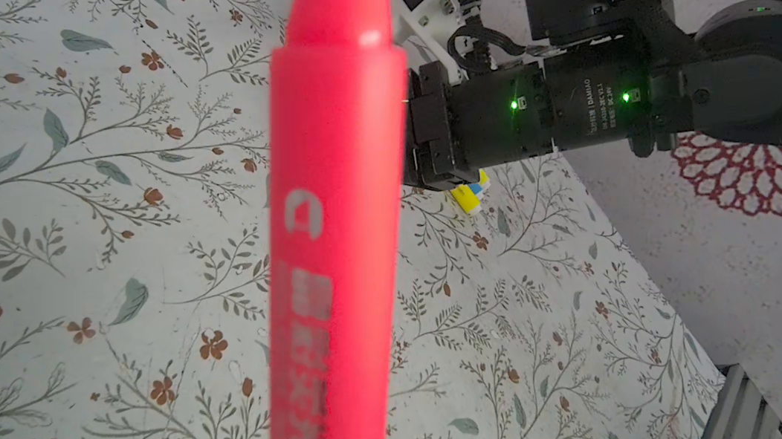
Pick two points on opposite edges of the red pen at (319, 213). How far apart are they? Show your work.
Physical size: about 1.4 cm
Opposite edges: (271, 213), (397, 214)
Apparent size = sqrt((397 - 271)^2 + (214 - 213)^2) = 126 px
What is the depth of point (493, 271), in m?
0.45
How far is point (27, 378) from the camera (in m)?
0.23
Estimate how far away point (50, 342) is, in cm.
24.2
